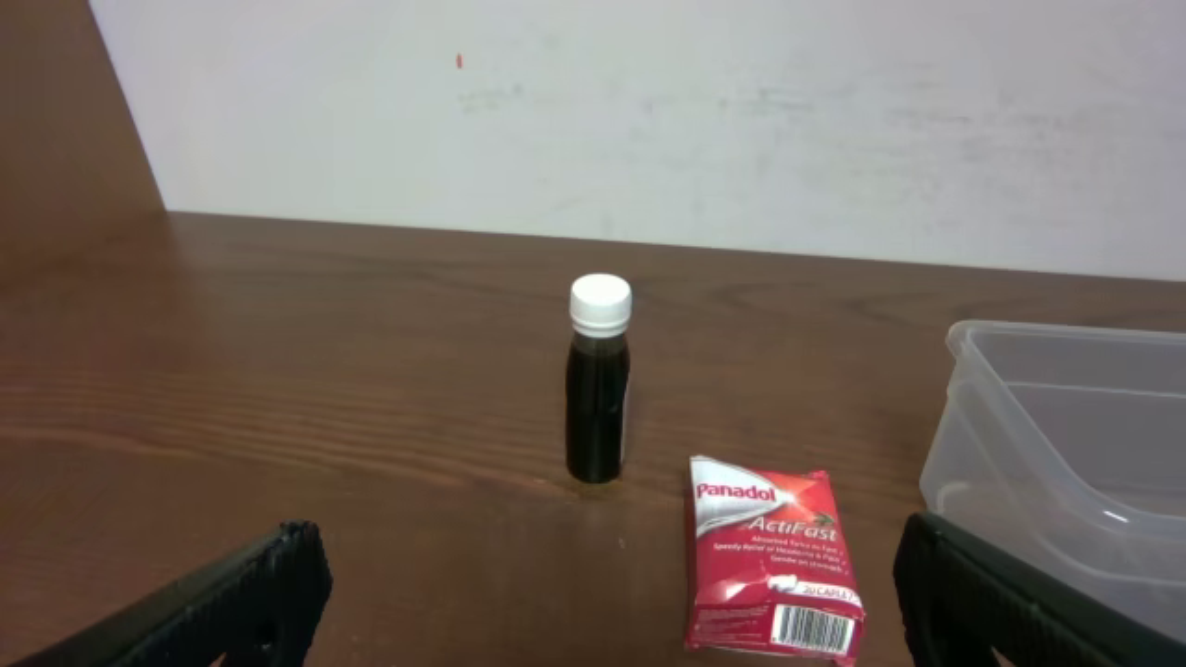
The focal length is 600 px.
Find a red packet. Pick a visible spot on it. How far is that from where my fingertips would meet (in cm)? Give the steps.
Where the fingertips would meet: pixel (591, 547), depth ≈ 9.5 cm
Red packet: pixel (775, 601), depth ≈ 24.1 cm
Forward = object depth − fingertip depth = 24.1 − 9.5 = 14.6 cm
Right of the fingertips ≈ 7.2 cm
Down from the fingertips ≈ 7.4 cm
Total distance = √(forward² + right² + down²) = √(14.6² + 7.2² + 7.4²) = 17.9 cm
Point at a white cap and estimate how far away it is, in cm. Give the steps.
Location: (599, 306)
Opposite edges: (601, 275), (601, 338)
Size in the image = 338 − 275 = 63 px
True size ≈ 3.2 cm
Depth = focal length × true size / size in the image = 600 × 3.2 / 63 = 30.5 cm
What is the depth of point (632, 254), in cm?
59.6
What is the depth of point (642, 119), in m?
0.552
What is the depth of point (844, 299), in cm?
52.7
